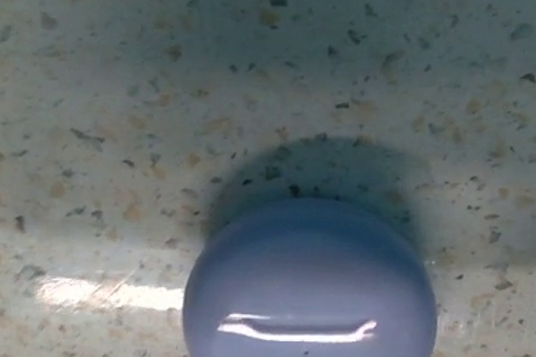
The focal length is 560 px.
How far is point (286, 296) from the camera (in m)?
0.10
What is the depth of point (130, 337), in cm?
13.0
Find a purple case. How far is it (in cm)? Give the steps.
Pixel: (308, 314)
Edges: (182, 315), (435, 315)
Apparent size = 435 − 182 = 253 px
True size ≈ 4.8 cm
Depth = focal length × true size ÷ apparent size = 560 × 4.8 ÷ 253 = 10.6 cm
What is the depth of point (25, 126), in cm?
11.1
